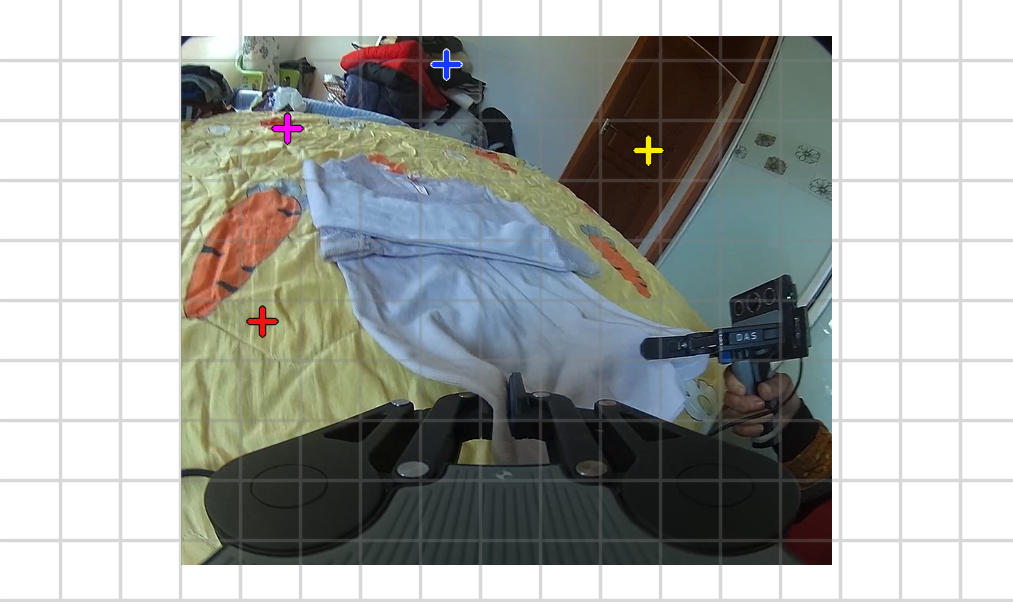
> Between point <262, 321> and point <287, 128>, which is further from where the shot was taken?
Point <287, 128> lies farther out.
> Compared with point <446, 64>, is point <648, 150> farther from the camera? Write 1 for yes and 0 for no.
1
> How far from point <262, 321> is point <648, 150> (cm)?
They're about 249.8 cm apart.
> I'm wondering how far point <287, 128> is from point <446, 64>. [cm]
About 140.4 cm apart.
